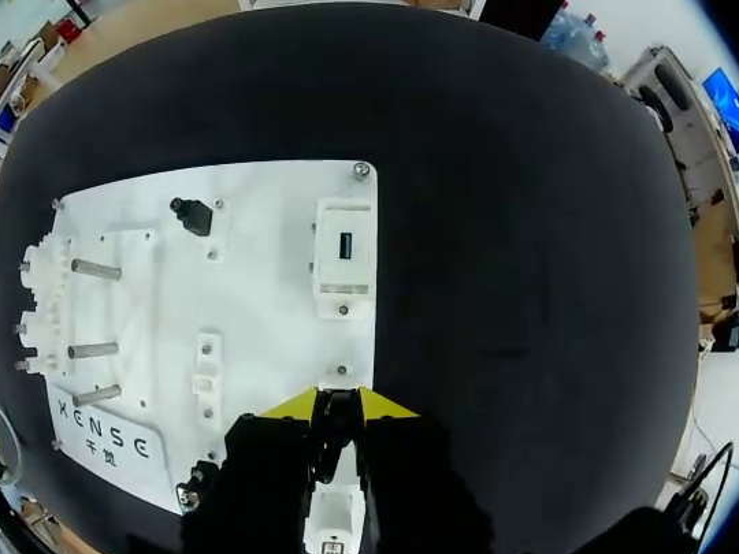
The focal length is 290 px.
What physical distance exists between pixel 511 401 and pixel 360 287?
0.416 feet

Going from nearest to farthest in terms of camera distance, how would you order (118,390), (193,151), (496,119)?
(118,390), (193,151), (496,119)

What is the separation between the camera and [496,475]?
152mm

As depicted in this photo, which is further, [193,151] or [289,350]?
[193,151]

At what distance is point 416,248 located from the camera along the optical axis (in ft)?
0.55

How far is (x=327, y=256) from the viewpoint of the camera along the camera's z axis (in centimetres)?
12.9

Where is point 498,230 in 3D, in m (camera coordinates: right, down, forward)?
(0.083, -0.030, 0.172)

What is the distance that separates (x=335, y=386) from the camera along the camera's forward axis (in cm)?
14.0

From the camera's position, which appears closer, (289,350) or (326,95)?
(289,350)

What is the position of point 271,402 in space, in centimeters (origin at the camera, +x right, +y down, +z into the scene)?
(-5.1, 6.7, 13.8)

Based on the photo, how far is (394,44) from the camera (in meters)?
0.18

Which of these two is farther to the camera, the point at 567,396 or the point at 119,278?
the point at 567,396

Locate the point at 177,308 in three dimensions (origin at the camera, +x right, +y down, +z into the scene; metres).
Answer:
(-0.111, 0.018, 0.141)

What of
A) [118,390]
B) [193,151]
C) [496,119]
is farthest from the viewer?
[496,119]

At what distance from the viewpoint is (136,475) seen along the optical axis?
121 millimetres

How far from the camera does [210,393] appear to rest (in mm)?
135

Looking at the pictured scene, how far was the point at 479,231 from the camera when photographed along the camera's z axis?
17.1 centimetres

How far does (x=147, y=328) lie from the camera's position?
137 mm

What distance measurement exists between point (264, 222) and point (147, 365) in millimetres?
118

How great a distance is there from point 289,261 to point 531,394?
0.575 feet

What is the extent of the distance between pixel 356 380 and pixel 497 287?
0.331 ft

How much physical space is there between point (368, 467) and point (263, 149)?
0.587ft

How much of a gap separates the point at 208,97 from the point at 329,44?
0.11 m
